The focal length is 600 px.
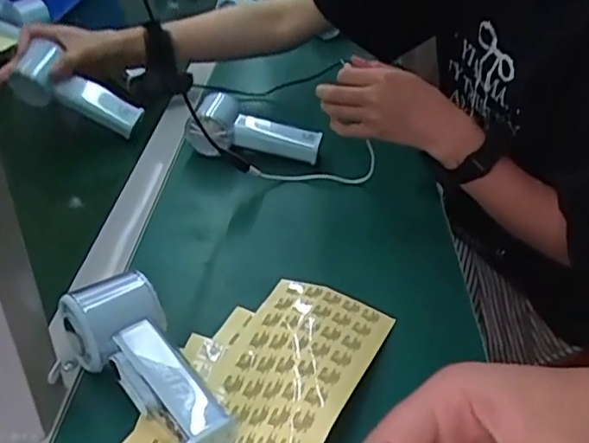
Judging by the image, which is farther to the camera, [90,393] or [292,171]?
[292,171]

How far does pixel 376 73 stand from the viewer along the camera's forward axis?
22.70 inches

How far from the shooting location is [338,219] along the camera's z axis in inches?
25.86

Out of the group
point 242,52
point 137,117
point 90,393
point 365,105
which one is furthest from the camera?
point 242,52

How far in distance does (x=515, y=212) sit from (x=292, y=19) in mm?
435

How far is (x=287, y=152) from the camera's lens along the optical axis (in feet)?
2.229

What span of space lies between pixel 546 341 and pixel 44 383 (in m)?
0.610

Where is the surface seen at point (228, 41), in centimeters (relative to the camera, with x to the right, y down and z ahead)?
(-11.8, -32.1, 108.0)

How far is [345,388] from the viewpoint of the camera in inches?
16.17

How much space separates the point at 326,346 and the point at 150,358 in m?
0.123

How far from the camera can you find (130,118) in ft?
2.363

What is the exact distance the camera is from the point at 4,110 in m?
0.698

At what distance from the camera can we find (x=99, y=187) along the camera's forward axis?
2.504ft

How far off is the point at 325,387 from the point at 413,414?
0.189m

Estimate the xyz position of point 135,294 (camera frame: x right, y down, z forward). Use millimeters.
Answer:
(-111, 51, 422)

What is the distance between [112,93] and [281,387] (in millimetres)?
458

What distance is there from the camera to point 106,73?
0.860m

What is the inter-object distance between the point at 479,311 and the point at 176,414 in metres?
0.500

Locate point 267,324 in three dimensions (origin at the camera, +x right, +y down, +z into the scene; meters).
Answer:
(-0.021, 0.080, 0.471)

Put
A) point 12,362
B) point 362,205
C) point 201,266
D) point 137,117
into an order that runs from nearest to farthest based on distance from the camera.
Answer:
point 12,362, point 201,266, point 362,205, point 137,117

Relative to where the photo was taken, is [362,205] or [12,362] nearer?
[12,362]

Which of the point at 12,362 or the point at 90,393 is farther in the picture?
the point at 90,393

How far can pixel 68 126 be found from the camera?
71.7cm
